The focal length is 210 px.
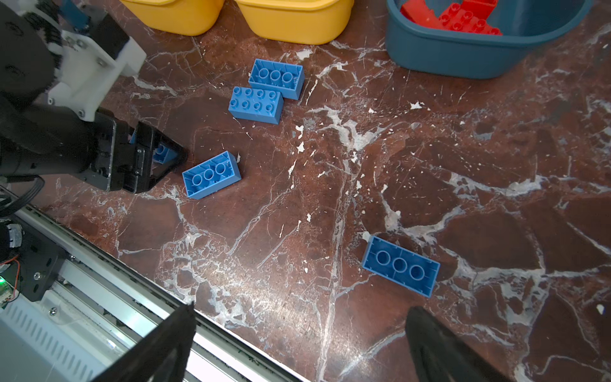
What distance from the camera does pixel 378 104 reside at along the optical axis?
10.27 inches

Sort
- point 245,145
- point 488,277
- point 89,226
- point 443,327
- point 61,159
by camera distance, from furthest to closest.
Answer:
1. point 89,226
2. point 245,145
3. point 488,277
4. point 61,159
5. point 443,327

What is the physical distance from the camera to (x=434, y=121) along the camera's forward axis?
0.25 meters

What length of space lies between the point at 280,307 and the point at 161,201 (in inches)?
8.07

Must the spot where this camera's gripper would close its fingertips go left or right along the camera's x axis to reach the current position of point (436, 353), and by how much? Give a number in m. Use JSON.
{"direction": "right", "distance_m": 0.048}

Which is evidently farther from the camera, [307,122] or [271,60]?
[271,60]

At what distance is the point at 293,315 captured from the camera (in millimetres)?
239

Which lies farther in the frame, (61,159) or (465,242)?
(465,242)

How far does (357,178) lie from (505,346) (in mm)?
202

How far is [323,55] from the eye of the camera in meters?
0.29

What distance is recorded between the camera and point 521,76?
0.779 feet

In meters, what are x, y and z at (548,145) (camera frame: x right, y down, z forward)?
(0.259, -0.046, 0.222)

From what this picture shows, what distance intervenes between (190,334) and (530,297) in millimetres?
292

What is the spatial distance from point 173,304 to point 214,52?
0.33 meters

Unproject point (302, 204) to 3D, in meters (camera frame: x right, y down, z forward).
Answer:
(0.006, 0.014, 0.257)

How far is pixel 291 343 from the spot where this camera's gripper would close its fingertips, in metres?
0.17

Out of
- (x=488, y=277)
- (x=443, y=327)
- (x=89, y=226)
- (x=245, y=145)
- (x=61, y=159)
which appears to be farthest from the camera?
(x=89, y=226)

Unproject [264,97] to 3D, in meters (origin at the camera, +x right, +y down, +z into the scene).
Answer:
(-0.041, -0.110, 0.268)

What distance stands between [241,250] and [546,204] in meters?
0.33

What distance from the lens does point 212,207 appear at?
278mm

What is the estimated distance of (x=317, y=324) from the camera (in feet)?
0.77

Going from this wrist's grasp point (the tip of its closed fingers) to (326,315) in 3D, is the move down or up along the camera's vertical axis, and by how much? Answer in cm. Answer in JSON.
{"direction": "down", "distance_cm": 7.5}

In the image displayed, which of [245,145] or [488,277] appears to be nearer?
[488,277]

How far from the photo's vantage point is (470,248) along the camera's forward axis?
0.22 metres

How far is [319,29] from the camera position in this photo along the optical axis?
0.845ft

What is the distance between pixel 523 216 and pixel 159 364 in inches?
12.22

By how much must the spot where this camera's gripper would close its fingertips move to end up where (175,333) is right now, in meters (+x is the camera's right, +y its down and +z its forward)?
(-0.044, -0.002, -0.015)
